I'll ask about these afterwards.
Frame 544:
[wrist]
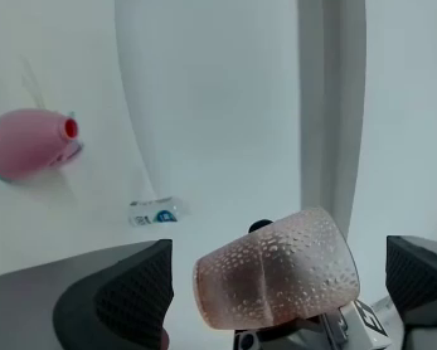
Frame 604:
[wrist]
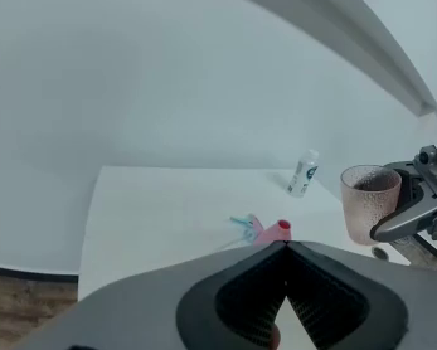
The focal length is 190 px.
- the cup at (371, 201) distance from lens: 6.7 inches
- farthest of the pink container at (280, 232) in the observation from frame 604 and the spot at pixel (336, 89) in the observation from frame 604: the spot at pixel (336, 89) in the observation from frame 604
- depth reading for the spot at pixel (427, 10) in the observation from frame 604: 13.0 inches
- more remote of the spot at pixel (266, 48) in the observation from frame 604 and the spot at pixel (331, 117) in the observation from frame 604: the spot at pixel (331, 117) in the observation from frame 604
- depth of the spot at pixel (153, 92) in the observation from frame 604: 21.1 inches
